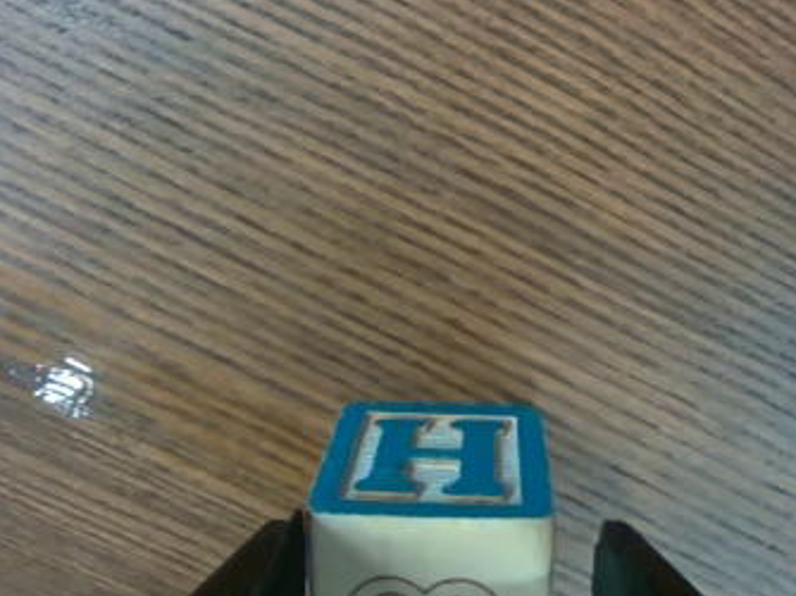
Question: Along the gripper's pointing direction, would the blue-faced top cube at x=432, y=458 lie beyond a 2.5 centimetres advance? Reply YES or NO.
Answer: NO

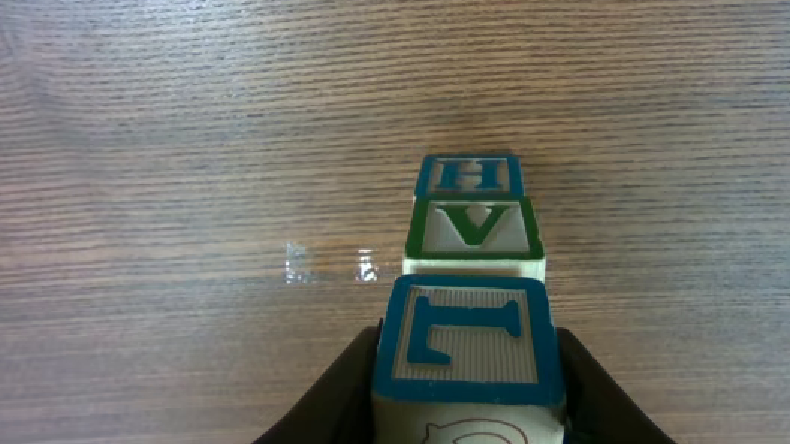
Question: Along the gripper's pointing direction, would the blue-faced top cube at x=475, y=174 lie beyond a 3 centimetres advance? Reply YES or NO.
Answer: YES

